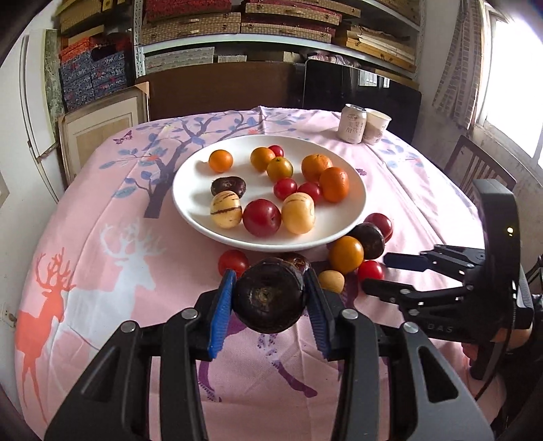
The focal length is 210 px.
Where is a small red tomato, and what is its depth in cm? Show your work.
Pixel: (317, 195)
Edges: (302, 184), (321, 197)
Span in pixels = sqrt((321 - 302)**2 + (197 - 184)**2) = 23 px
Actual span ~ 2.8 cm
Depth = focal length * actual span / span in pixels = 210 * 2.8 / 23 = 25.6 cm
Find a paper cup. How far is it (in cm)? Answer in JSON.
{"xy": [377, 121], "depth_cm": 41.3}
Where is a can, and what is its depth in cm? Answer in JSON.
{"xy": [351, 126], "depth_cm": 42.6}
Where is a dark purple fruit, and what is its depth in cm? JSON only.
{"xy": [268, 299], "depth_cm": 10.1}
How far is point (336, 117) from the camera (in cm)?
58.8
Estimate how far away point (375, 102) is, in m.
1.05
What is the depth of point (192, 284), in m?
0.19
